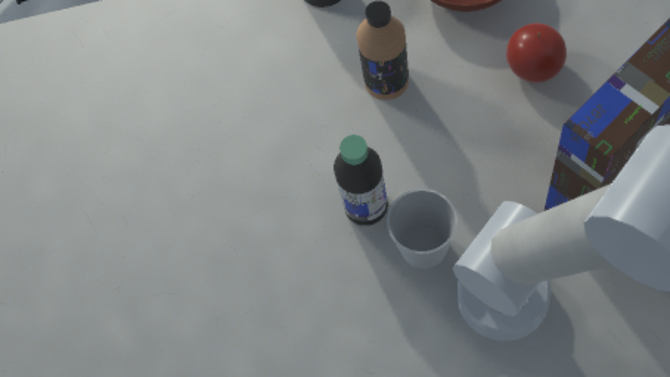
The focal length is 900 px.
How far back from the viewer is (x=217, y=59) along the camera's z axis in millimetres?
1239

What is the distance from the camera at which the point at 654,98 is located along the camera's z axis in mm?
887

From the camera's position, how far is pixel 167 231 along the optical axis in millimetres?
1140

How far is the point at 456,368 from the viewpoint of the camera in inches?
40.43

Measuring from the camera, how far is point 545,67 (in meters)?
1.114

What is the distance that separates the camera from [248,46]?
1.243 meters

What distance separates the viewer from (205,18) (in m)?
1.271

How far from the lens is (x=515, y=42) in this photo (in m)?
1.125
